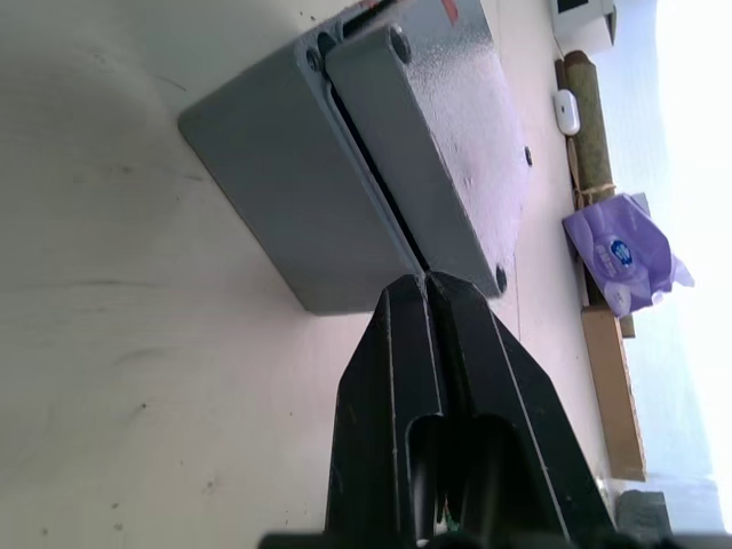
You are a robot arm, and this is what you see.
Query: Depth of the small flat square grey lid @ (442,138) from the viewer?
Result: ~9.9 cm
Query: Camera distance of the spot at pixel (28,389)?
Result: ~7.6 cm
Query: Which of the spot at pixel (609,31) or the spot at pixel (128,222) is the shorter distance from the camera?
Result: the spot at pixel (128,222)
